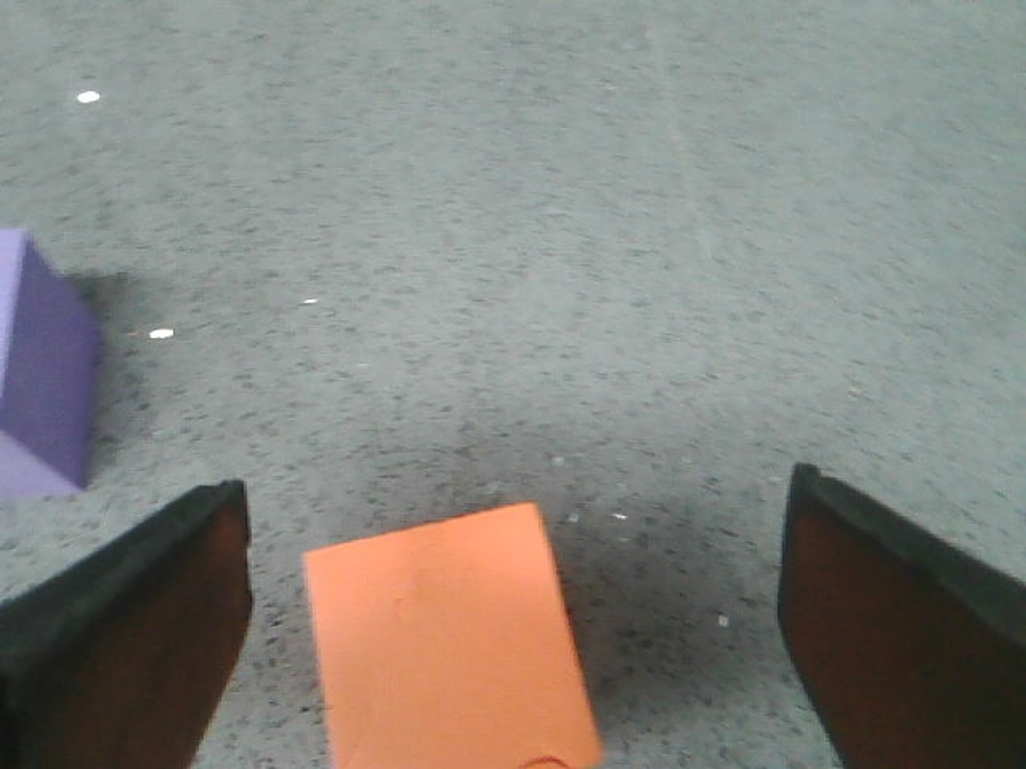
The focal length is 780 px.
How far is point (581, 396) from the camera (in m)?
0.283
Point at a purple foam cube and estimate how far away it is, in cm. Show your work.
Position in the image: (42, 386)
Edges: (51, 268), (51, 494)
Size in the image = 494 - 268 = 226 px
Actual size ≈ 6.8 cm
Depth = focal length * actual size / size in the image = 780 * 6.8 / 226 = 23.5 cm
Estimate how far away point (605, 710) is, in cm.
23.7
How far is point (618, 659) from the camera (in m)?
0.244
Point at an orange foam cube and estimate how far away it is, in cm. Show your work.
Position in the image: (446, 638)
Edges: (323, 688), (571, 631)
Size in the image = sqrt((571 - 323)^2 + (688 - 631)^2) = 254 px
Actual size ≈ 5.8 cm
Depth = focal length * actual size / size in the image = 780 * 5.8 / 254 = 17.8 cm
